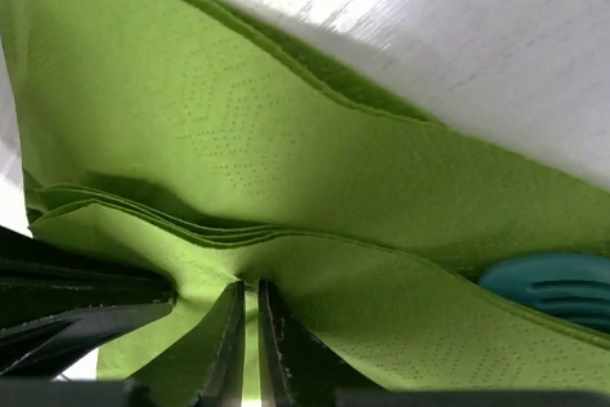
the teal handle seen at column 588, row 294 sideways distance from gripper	right 7cm
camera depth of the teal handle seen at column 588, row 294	10cm
